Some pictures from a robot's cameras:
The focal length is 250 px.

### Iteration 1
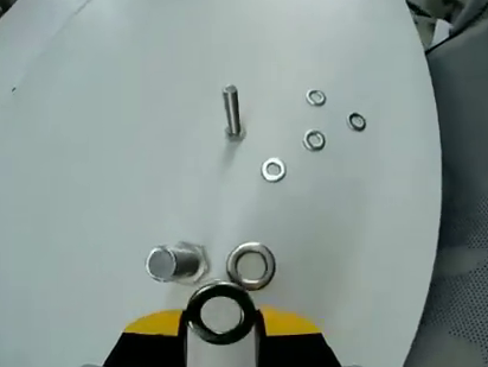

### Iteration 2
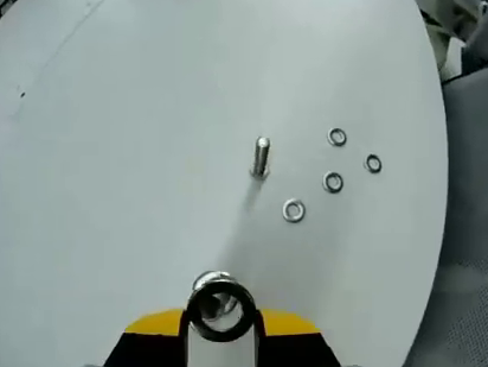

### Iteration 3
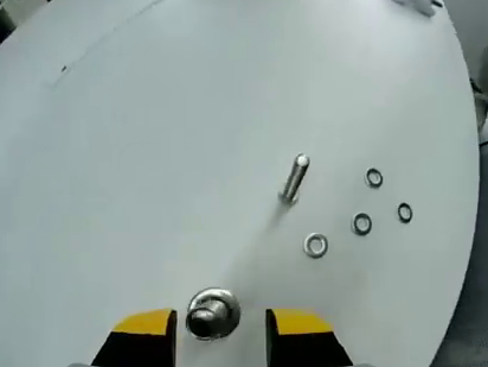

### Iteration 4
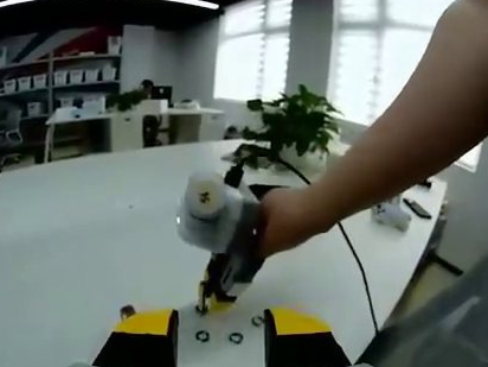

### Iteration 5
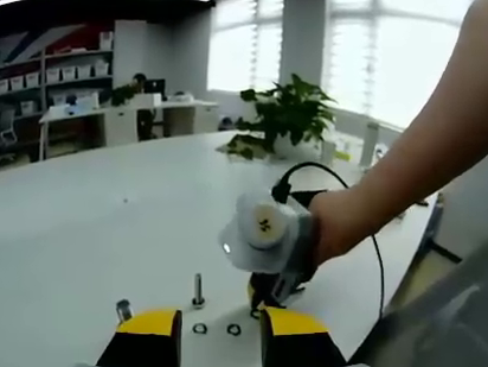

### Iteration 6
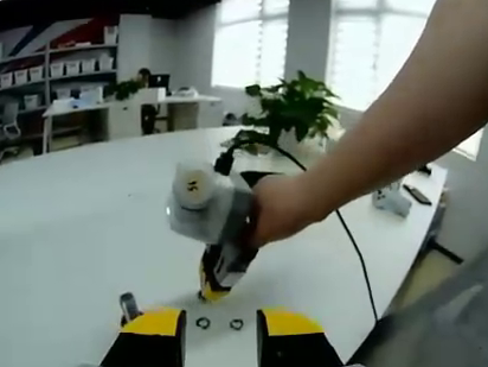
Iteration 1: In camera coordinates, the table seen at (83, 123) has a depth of 223 mm.
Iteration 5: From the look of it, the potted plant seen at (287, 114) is 920 mm from the camera.
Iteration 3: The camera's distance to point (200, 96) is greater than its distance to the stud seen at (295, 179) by 84 mm.
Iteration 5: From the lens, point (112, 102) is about 2889 mm away.
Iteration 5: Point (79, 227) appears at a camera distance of 453 mm.
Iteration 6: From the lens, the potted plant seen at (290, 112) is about 898 mm away.
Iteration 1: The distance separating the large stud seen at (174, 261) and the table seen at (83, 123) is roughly 200 mm.
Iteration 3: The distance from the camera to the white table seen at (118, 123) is 236 mm.
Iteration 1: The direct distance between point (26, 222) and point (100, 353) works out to 159 mm.
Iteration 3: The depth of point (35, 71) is 301 mm.
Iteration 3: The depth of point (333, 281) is 176 mm.
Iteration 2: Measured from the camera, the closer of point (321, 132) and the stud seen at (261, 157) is the stud seen at (261, 157).
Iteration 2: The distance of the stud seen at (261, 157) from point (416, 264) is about 187 mm.
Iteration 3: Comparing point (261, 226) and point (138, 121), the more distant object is point (138, 121).
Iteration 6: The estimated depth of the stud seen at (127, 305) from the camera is 231 mm.
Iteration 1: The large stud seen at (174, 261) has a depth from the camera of 120 mm.
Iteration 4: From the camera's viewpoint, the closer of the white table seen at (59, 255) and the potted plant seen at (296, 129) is the white table.
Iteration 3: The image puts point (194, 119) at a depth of 235 mm.
